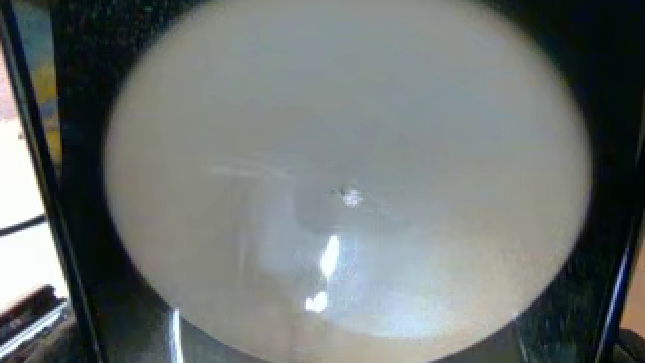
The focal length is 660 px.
> Between the spot at [186, 343] and the spot at [295, 105], which is nearer the lens? Answer in a sentence.
Out of the spot at [295, 105] and the spot at [186, 343], closest to the camera is the spot at [295, 105].
> The spot at [186, 343] from the spot at [440, 307], distance in millimetres? Answer in a sentence.
distance from the spot at [186, 343] to the spot at [440, 307] is roughly 35mm
> How far apart, point to point, are the spot at [198, 275] and the spot at [267, 259] in millimetres? Answer in a sentence.
Measured in 3D, the distance from the spot at [198, 275] to the spot at [267, 259] is 9mm.
> Tell me the distance between the camera and the spot at [440, 307]. In millimetres, please. Tell me briefly.
The spot at [440, 307] is at a depth of 86mm.
> Depth estimate for the spot at [198, 275], please. In millimetres, please. Tell me briefly.
The camera is separated from the spot at [198, 275] by 86mm.
> Tell me how far into the scene the spot at [267, 259] sits, measured from the camera. In millimetres, please. Use a full sentence.
The distance between the camera and the spot at [267, 259] comes out to 83mm.
> What's the spatial distance between the spot at [444, 255] and the spot at [335, 27] in millimetres? Answer in a sentence.
The estimated distance from the spot at [335, 27] to the spot at [444, 255] is 32mm.
